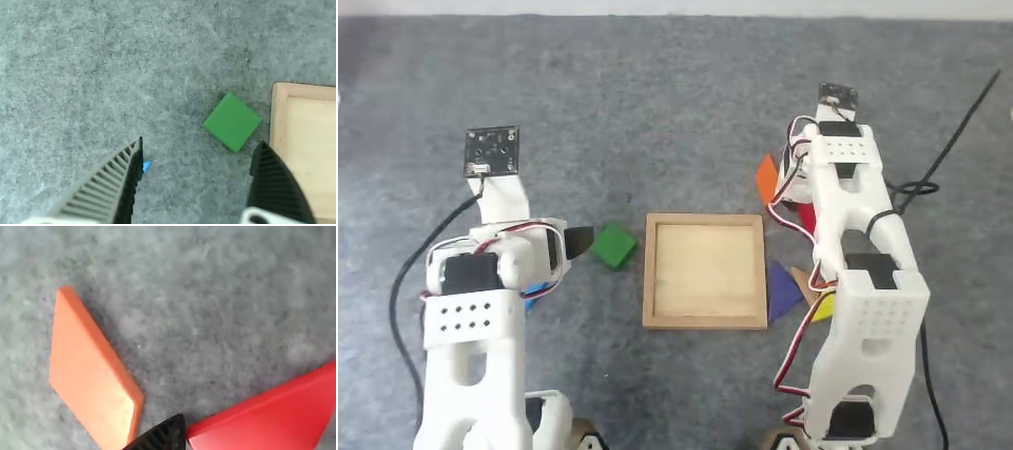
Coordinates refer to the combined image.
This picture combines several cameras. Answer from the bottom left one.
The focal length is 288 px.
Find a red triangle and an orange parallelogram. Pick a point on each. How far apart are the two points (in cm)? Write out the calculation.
Red triangle: pixel (277, 417), depth ≈ 11.2 cm
Orange parallelogram: pixel (92, 379), depth ≈ 10.5 cm
Gap across the image ≈ 7.1 cm
Depth gap = 11.2 − 10.5 = 0.7 cm
Straight-line distance = √(gap across the image² + depth gap²) = √(7.1² + 0.7²) = 7.1 cm
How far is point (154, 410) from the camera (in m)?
0.123
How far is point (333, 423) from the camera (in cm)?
12.0
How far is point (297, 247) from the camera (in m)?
0.096
